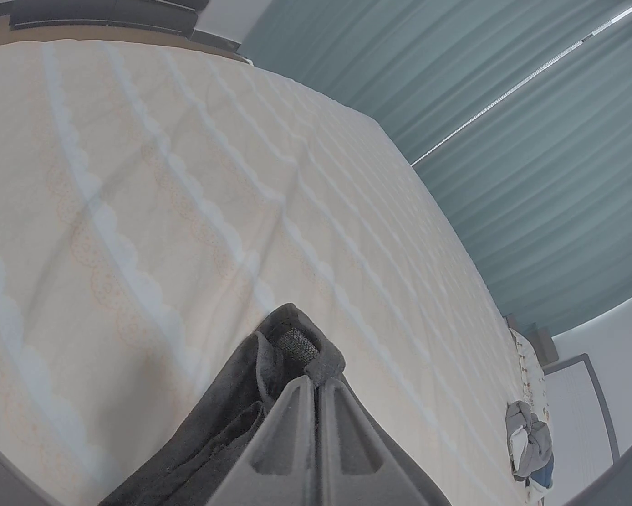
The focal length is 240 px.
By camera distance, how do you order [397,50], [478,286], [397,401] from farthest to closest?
[397,50] → [478,286] → [397,401]

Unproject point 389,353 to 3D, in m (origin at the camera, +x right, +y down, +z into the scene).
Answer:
(0.086, 0.116, 0.255)

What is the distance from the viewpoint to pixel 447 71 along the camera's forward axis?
1065mm

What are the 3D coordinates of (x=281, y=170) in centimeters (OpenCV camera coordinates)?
(-4.3, -10.2, 28.4)

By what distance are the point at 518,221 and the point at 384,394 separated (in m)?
1.600

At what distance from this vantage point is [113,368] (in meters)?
0.091

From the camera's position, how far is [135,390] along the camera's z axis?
94 millimetres

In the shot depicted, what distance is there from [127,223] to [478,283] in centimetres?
120.0

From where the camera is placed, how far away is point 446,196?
1.376 meters

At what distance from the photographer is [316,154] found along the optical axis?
38.0 cm

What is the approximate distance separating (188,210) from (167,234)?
3.0cm

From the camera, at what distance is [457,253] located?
871 mm

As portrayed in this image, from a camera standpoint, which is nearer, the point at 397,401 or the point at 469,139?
the point at 397,401

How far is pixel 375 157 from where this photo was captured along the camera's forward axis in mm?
661

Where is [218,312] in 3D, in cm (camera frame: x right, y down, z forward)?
(-6.6, 4.0, 15.0)

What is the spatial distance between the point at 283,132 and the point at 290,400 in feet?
1.203

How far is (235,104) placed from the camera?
29.8 cm

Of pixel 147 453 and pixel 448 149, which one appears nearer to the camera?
pixel 147 453

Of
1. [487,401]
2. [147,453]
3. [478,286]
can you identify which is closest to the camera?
[147,453]

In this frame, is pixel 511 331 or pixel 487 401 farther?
pixel 511 331

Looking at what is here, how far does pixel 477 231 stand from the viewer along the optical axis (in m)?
1.360

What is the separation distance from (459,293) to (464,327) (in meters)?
0.129

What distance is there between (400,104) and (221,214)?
1.538 meters
